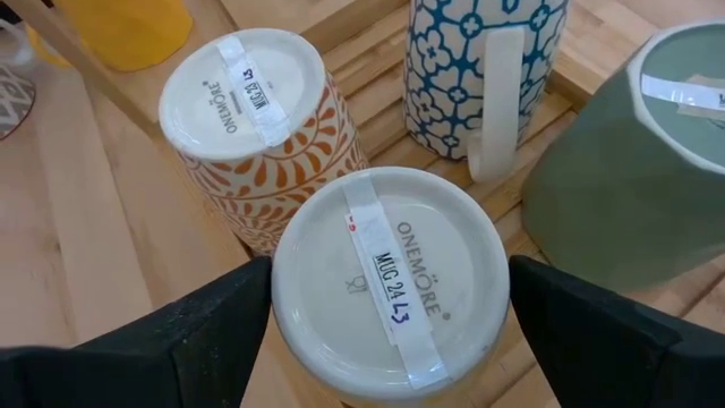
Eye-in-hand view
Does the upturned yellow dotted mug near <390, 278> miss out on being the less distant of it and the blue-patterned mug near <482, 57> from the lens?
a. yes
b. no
b
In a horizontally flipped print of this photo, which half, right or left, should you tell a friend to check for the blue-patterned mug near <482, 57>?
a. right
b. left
b
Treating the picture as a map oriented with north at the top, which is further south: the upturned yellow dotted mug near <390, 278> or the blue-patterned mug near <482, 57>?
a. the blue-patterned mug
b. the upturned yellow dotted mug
b
